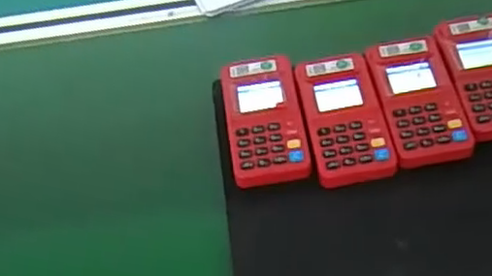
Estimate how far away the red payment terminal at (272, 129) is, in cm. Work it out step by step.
Opposite edges: (254, 59), (273, 184)
Real span ≈ 10.4 cm
Span in pixels = sqrt((273 - 254)^2 + (184 - 59)^2) = 126 px
Focal length ≈ 670 px
Depth = focal length * real span / span in pixels = 670 * 10.4 / 126 = 55.3 cm
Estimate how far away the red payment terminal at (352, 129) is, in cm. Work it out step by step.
Opposite edges: (332, 56), (362, 182)
Real span ≈ 10.5 cm
Span in pixels = sqrt((362 - 332)^2 + (182 - 56)^2) = 130 px
Depth = focal length * real span / span in pixels = 670 * 10.5 / 130 = 54.1 cm
